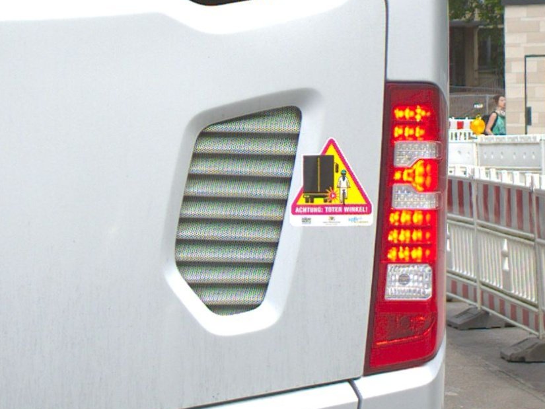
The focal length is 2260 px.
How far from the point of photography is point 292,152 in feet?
17.3

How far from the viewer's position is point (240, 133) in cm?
518

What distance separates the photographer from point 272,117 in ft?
17.1

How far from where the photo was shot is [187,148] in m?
5.46

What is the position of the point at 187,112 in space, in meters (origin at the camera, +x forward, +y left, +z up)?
(5.43, 0.20, 0.22)

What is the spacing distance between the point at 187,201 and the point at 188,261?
154 mm

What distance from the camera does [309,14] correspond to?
5205 millimetres

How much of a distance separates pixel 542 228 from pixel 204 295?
9061 mm

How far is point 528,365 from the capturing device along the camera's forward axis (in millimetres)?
13707

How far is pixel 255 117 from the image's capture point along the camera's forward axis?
5.21 meters

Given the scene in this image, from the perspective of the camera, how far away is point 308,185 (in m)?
5.21

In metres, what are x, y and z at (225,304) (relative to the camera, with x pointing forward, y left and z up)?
(5.26, 0.11, -0.23)

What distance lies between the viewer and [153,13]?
5.18m

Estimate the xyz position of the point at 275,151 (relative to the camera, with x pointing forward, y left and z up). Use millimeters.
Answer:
(5266, -6, 121)
